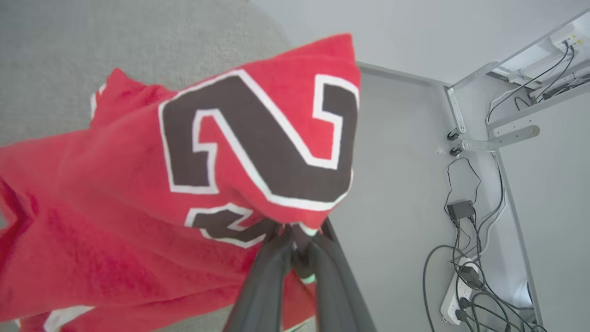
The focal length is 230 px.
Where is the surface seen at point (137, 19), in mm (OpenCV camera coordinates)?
(-174, -159, 244)

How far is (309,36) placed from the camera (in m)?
0.685

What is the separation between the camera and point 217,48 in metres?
0.279

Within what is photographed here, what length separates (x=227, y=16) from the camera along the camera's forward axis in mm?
308

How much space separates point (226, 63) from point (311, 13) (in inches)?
18.32

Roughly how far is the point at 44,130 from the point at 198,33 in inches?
7.33

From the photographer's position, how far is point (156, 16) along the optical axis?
25.6 centimetres

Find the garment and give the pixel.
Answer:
(138,207)

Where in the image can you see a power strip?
[451, 300]

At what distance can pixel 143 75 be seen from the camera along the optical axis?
0.224 m

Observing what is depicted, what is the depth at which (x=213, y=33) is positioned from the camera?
11.23 inches

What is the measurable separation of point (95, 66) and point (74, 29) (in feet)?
0.155

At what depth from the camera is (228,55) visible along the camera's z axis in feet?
0.932

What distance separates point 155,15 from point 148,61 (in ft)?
0.228

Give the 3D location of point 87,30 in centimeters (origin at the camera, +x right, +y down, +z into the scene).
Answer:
(-20.5, -13.2, 21.5)

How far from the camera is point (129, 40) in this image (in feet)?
0.756
